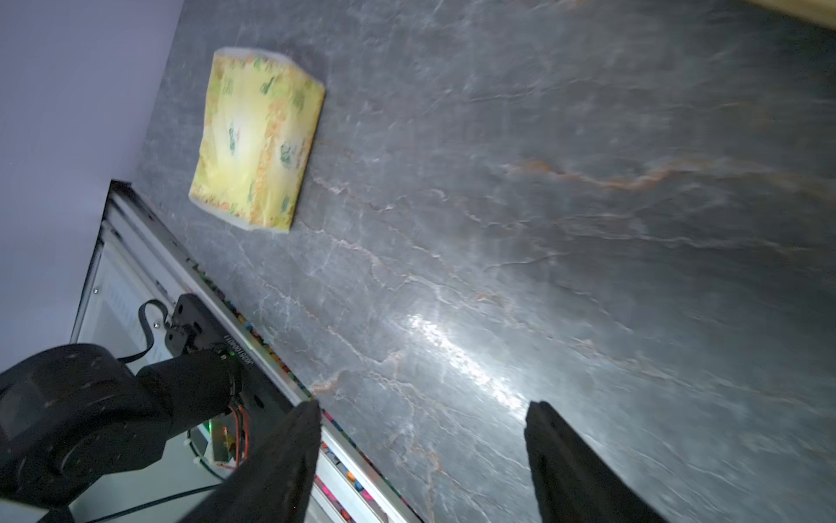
**What's the approach distance from the fingertips to the yellow-green tissue pack at 265,96? A rough figure will do.**
185 millimetres.

**what sideways move puts the gripper in line with the yellow-green tissue pack at 265,96? A rough figure will do.**
Left by 122 millimetres.

**What is the vertical displacement of the yellow-green tissue pack at 265,96 from the gripper axis in the end effector's frame? A rough figure will do.**
Up by 89 millimetres.

